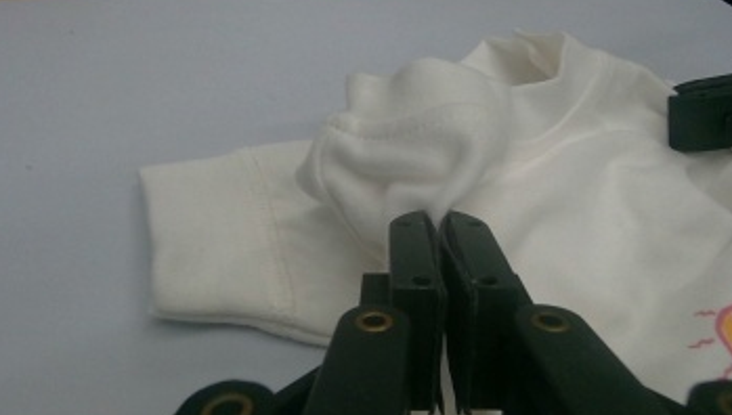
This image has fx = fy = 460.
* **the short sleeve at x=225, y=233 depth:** 141 millimetres
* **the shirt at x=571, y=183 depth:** 151 millimetres
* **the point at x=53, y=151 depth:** 160 millimetres
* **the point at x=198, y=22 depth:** 229 millimetres
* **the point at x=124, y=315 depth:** 127 millimetres
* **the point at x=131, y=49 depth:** 205 millimetres
